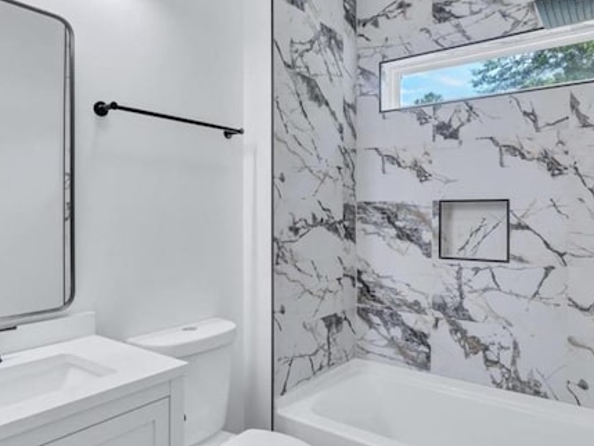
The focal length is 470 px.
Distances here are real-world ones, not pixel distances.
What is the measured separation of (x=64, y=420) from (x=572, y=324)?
6.95 feet

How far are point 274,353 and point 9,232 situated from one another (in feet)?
4.14

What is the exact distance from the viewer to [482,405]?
7.62 ft

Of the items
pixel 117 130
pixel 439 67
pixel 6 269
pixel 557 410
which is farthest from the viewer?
pixel 439 67

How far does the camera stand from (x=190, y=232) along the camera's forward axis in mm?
2050

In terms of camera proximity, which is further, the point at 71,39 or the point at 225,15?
the point at 225,15

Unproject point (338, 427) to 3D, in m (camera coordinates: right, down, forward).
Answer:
(0.18, 0.88, 2.01)

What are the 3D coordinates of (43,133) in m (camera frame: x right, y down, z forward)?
(-0.84, -0.29, 1.54)

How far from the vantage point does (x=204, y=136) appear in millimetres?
2122

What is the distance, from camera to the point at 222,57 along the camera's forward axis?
2.21m

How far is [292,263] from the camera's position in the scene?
92.8 inches

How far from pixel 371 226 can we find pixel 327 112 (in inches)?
28.0

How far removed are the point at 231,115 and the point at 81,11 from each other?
797 millimetres

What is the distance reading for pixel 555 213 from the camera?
2224mm

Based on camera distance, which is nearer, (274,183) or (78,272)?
(78,272)

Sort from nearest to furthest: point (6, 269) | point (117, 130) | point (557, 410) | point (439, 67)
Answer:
point (6, 269)
point (117, 130)
point (557, 410)
point (439, 67)

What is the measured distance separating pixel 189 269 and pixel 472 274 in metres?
1.45

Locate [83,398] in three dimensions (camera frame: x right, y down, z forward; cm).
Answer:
(-50, 41, 108)

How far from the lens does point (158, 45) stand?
191 cm

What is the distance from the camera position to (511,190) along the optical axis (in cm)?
235

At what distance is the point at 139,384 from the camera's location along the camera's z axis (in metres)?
1.20

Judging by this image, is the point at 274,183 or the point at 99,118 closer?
the point at 99,118

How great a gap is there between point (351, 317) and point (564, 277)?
1.14 m
